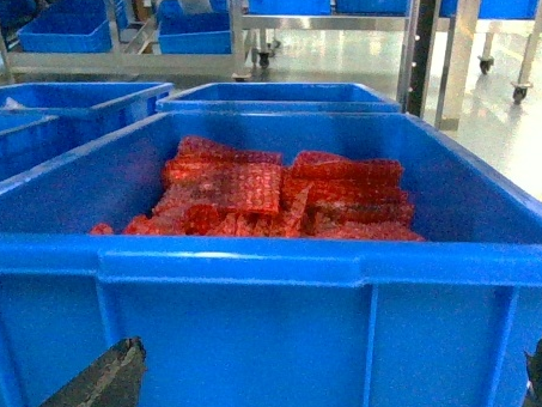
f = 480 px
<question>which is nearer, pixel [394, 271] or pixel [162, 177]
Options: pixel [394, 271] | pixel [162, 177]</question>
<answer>pixel [394, 271]</answer>
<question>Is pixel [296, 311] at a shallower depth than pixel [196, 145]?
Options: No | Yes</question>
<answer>Yes</answer>
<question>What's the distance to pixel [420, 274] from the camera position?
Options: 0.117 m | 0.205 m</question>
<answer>0.205 m</answer>
